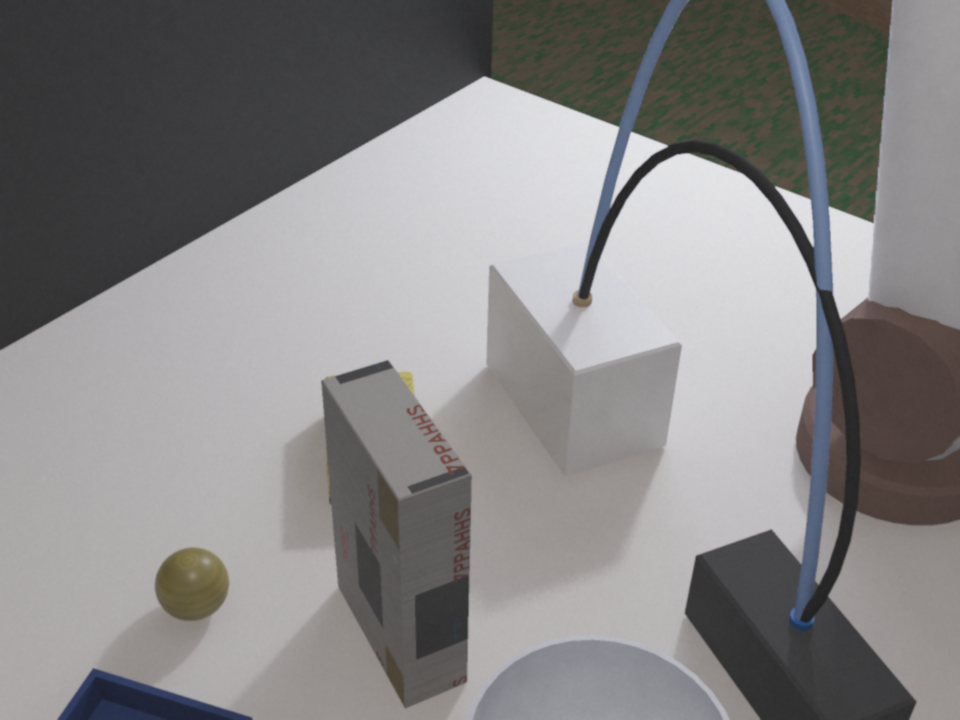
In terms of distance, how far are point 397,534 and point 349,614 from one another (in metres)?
0.16

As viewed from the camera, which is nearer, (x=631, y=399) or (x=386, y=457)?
(x=386, y=457)

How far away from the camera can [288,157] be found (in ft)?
3.55

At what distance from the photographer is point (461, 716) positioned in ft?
2.22

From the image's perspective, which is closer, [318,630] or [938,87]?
[938,87]

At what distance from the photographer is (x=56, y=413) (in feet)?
2.83

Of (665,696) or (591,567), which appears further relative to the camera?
(591,567)

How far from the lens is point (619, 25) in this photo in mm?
3107

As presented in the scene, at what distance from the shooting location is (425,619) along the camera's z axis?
0.64m

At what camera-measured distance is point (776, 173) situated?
2.56 m

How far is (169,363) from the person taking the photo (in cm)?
90.6

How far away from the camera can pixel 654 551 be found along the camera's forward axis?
0.77 meters

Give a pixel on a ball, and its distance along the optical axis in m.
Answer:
(192, 584), 0.697 m

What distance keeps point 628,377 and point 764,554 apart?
148 mm

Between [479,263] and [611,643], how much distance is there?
0.43 m

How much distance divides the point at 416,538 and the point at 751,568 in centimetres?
20.9

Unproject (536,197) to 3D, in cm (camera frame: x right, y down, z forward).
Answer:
(5.1, -14.5, 109.4)

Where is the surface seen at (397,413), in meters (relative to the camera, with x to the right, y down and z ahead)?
(-0.042, 0.027, 0.620)
